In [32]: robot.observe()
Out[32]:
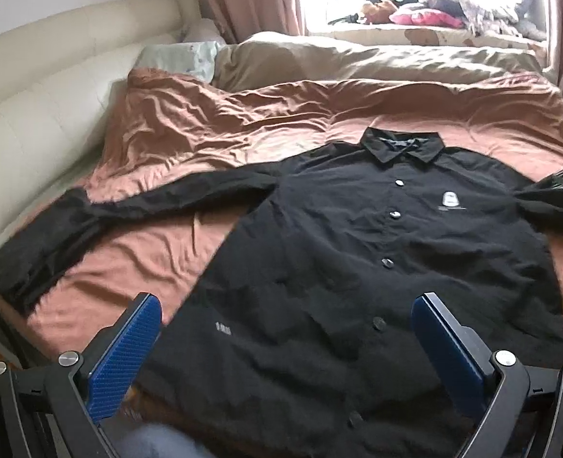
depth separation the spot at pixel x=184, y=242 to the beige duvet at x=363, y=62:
47.6 cm
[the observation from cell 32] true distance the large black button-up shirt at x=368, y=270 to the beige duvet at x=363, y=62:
92.7 cm
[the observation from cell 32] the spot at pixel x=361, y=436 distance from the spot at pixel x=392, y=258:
21.3 cm
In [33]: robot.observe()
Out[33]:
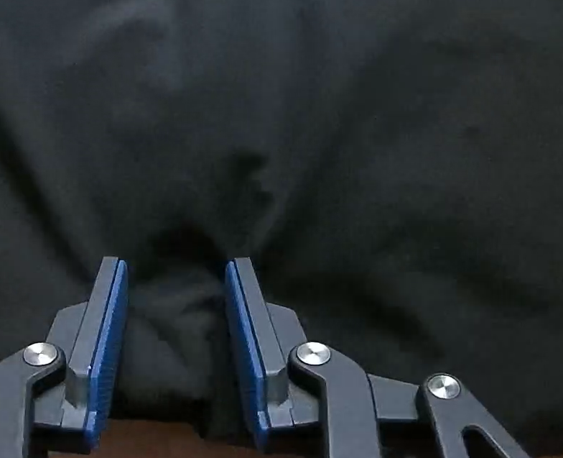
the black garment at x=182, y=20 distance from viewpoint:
13.2 cm
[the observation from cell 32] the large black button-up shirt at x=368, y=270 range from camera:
34.2 cm
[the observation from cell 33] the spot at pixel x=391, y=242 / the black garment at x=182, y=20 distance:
9.6 cm
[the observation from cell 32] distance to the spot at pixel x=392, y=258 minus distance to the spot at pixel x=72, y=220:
-20.7 cm
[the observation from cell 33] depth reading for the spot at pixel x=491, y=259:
12.5 cm
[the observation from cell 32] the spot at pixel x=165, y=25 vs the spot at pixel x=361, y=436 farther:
The spot at pixel x=165, y=25
